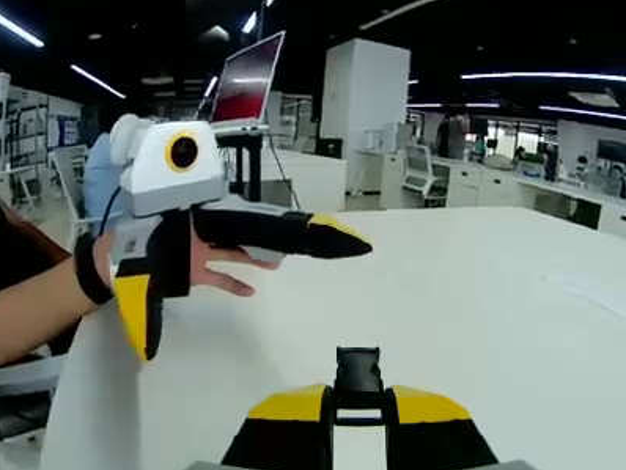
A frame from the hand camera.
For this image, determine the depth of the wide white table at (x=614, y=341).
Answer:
221 millimeters.
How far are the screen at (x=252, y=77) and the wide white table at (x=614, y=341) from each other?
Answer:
Approximately 872 millimeters.
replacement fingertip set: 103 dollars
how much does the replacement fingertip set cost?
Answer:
the replacement fingertip set costs 103 dollars.
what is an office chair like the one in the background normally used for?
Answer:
it's normally used for sitting on, like when working at a desk.
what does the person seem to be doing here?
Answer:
they seem to be holding or wearing a gripper device over a table, maybe testing it or recording a demo.
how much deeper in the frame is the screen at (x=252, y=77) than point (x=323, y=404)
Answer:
I'd say 670 millimeters.
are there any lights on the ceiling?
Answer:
yes, there are
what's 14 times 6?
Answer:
it's 84
